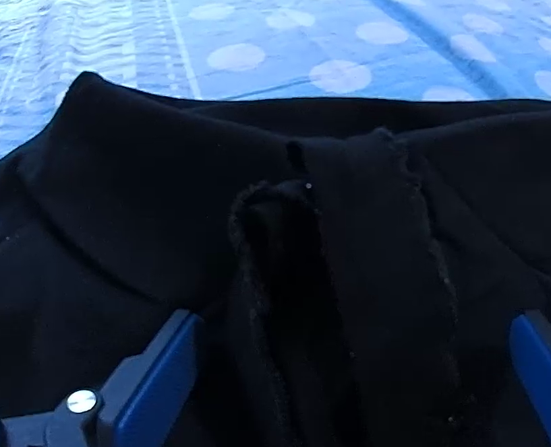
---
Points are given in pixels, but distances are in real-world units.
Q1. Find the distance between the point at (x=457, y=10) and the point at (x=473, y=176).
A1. 195 millimetres

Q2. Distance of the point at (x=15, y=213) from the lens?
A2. 130 millimetres

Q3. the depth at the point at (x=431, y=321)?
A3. 96 millimetres

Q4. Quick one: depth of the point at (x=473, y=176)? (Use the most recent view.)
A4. 129 millimetres

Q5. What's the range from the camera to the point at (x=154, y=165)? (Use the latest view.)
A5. 131 millimetres

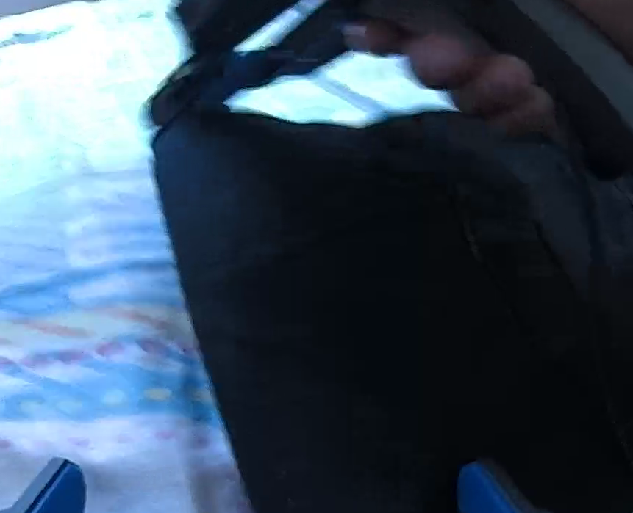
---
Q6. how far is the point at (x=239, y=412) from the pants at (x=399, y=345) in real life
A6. 49 millimetres

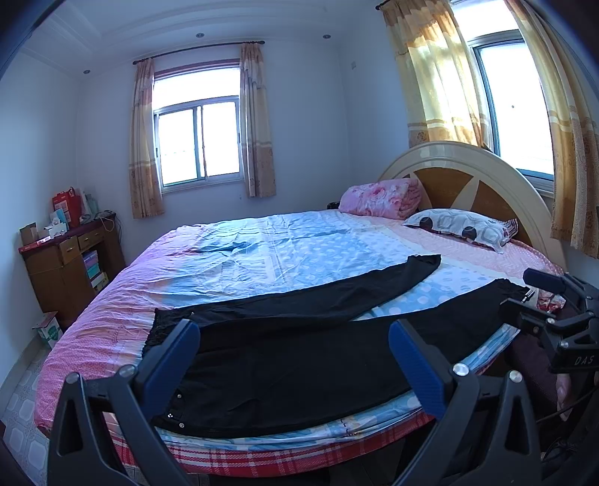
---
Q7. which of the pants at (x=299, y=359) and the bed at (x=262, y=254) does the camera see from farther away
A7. the bed

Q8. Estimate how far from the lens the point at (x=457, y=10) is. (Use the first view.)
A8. 250 millimetres

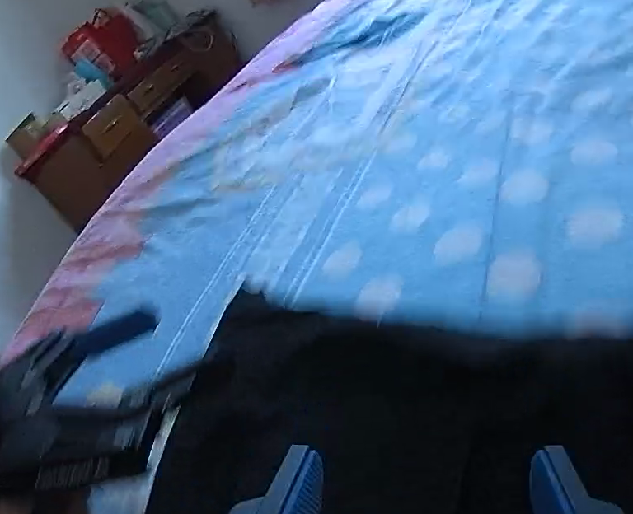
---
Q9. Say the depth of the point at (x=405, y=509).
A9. 170 millimetres

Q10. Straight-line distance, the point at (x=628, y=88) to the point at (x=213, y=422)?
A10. 363 millimetres

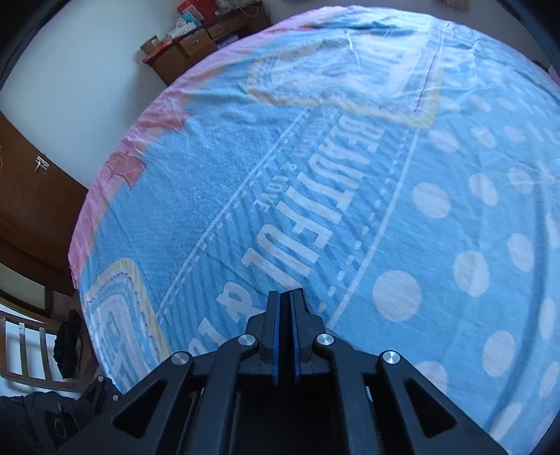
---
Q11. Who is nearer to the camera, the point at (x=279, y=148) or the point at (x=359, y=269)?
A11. the point at (x=359, y=269)

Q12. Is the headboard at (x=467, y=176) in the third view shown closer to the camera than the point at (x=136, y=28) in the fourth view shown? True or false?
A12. true

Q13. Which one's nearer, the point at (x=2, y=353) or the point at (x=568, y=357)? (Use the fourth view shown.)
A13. the point at (x=568, y=357)

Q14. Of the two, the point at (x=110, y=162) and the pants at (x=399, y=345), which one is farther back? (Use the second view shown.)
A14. the point at (x=110, y=162)

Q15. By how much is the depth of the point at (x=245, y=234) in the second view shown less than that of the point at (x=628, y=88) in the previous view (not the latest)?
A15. 166 millimetres

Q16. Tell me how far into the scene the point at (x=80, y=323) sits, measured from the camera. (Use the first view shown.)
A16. 110 millimetres

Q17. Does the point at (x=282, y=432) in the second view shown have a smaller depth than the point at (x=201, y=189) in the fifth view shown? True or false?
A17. true

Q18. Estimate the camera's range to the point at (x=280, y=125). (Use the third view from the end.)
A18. 2269 millimetres

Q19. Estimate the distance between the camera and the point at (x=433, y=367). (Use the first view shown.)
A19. 93 millimetres

